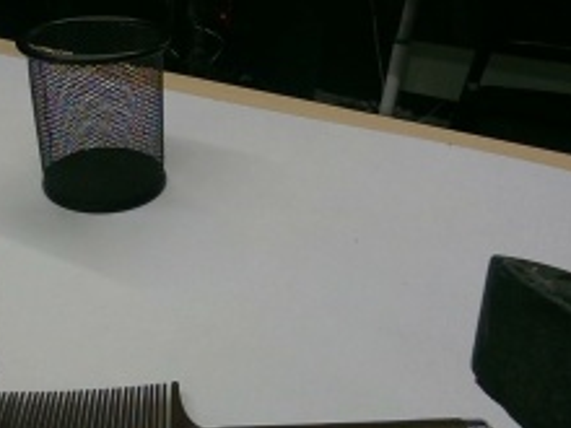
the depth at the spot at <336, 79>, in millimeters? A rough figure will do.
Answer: Looks like 1986 mm.
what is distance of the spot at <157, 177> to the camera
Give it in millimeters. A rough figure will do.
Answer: Roughly 357 mm from the viewpoint.
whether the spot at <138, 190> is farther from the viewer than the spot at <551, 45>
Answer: No.
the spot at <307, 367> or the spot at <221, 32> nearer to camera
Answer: The spot at <307, 367> is the nearer one.
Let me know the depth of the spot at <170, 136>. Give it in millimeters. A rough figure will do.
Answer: Maybe 443 mm.
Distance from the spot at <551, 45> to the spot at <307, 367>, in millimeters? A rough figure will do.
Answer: Straight line: 858 mm.
